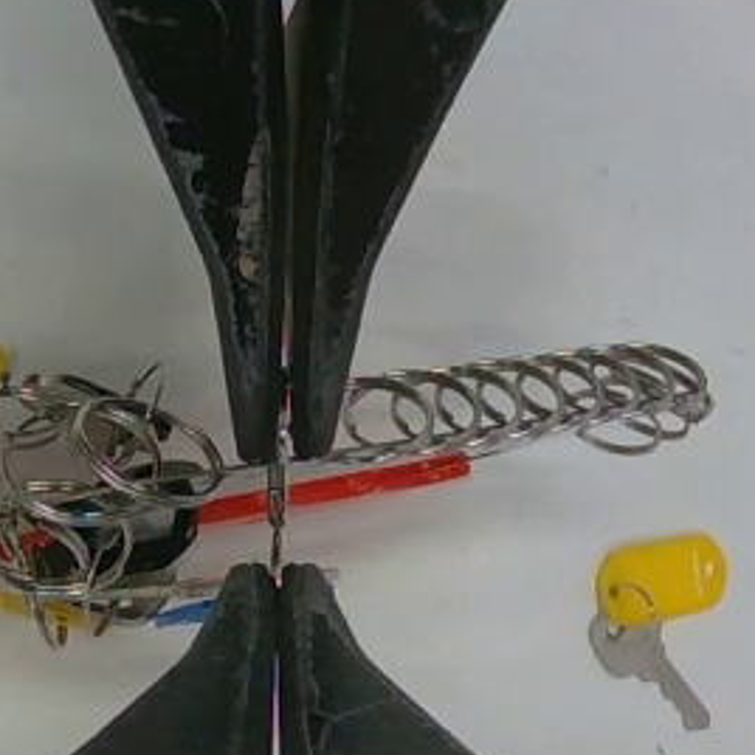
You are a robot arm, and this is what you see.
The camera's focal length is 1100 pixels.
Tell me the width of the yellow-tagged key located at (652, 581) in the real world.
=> about 2.2 cm
